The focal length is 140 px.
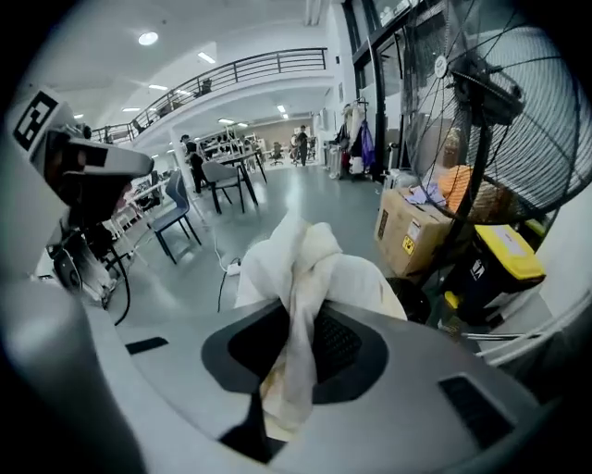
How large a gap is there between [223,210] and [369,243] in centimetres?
214.6

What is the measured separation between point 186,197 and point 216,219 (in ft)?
2.301

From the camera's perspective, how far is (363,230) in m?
1.309

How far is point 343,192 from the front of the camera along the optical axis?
2.157 meters

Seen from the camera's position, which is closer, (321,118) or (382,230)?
(382,230)

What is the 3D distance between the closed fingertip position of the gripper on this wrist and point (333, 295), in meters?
0.036

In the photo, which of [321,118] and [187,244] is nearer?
[187,244]

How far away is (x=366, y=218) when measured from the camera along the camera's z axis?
4.860 feet

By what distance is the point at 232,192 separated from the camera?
2872 mm

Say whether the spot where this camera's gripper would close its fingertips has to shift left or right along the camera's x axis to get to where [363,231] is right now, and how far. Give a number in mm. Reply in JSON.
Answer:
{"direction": "right", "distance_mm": 661}

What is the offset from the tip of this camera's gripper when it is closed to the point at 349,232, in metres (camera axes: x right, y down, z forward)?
(0.512, -0.053, 1.207)

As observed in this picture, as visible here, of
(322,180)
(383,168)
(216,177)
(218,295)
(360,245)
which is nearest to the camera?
(218,295)

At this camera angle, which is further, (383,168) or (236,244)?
(383,168)

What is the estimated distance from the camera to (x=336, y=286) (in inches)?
3.89

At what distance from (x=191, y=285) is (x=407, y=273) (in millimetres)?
1660

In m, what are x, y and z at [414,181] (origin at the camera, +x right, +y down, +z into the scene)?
(0.993, -0.430, 0.937)

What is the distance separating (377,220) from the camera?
1066 mm

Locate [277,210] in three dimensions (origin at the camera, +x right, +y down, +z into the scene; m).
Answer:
(-0.276, -0.302, 1.870)

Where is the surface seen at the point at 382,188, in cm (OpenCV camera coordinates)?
(145.8, -76.1, 212.1)

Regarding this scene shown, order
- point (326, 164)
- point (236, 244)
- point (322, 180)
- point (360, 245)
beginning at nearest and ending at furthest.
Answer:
1. point (360, 245)
2. point (236, 244)
3. point (322, 180)
4. point (326, 164)

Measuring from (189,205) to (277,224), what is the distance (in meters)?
0.996

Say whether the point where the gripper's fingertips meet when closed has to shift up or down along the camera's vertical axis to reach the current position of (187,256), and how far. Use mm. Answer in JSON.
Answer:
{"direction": "down", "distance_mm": 209}

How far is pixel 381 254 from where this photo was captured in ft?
3.399

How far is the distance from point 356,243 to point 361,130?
6.960 feet

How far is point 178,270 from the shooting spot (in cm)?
112.1

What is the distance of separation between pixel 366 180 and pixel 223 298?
297.0 cm

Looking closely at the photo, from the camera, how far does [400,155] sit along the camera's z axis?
159.2 centimetres
